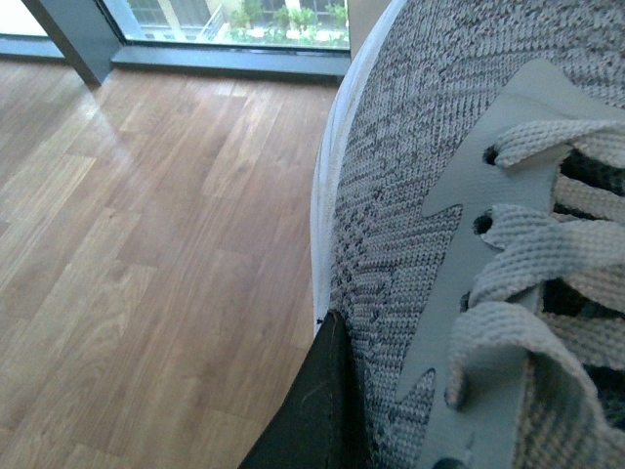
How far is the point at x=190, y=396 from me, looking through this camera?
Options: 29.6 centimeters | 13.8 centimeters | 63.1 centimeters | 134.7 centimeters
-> 63.1 centimeters
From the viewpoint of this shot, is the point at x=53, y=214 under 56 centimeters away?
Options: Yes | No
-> No
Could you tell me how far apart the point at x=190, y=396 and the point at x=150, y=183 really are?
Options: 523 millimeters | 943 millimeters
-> 523 millimeters
